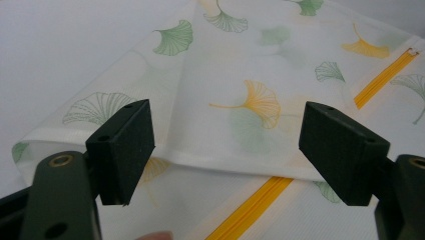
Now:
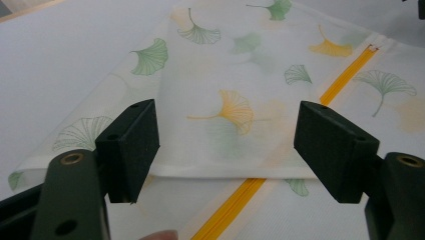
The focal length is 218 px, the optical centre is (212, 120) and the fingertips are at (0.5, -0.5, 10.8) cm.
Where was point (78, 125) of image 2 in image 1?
[92, 99]
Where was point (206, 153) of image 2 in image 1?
[228, 144]
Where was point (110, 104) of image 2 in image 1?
[128, 81]
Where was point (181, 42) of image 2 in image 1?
[207, 27]
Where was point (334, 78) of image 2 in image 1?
[369, 79]
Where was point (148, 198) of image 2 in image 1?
[162, 188]
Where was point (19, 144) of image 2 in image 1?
[28, 114]
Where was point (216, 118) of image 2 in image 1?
[240, 108]
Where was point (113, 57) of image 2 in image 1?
[135, 34]
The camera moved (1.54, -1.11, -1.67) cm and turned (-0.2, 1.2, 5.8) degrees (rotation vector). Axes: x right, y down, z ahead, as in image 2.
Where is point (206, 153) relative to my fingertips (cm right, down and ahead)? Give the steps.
Same point in image 1: (228, 144)
Lens distortion: small
Corrected for the turn = (228, 144) rotated by (0.2, -1.2, -5.8) degrees = (226, 142)
Disparity in x = 226 - 206 = 20 px
Pixels from centre = 226 - 212 = 14 px
Depth = (focal length * move right - pixels from centre * move ahead) / disparity = (218 * 1.54 - 14 * (-1.67)) / 20 = (335.72 - (-23.38)) / 20 = 359.1 / 20 = 18.0 cm
Right of the camera = (x - centre x) * depth / focal length = (206 - 212) * 18.0 / 218 = -0.5 cm
Down from the camera = (y - centre y) * depth / focal length = (153 - 120) * 18.0 / 218 = 2.7 cm
From the fingertips = (right, down, depth) - fingertips = (-0.5, 2.7, 18.0) - (0.5, -0.5, 10.8) = (-1.0, 3.2, 7.2) cm
Is that point where the fingertips would close? no
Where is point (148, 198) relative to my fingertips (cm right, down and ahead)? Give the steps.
Same point in image 1: (162, 188)
Lens distortion: small
Corrected for the turn = (162, 188) rotated by (0.2, -1.2, -5.8) degrees = (164, 192)
Disparity in x = 164 - 148 = 16 px
Pixels from centre = 164 - 212 = -48 px
Depth = (focal length * move right - pixels from centre * move ahead) / disparity = (218 * 1.54 - (-48) * (-1.67)) / 16 = (335.72 - 80.16) / 16 = 255.56 / 16 = 16.0 cm
Right of the camera = (x - centre x) * depth / focal length = (148 - 212) * 16.0 / 218 = -4.7 cm
Down from the camera = (y - centre y) * depth / focal length = (198 - 120) * 16.0 / 218 = 5.7 cm
From the fingertips = (right, down, depth) - fingertips = (-4.7, 5.7, 16.0) - (0.5, -0.5, 10.8) = (-5.2, 6.2, 5.2) cm
Is that point where the fingertips would close? no
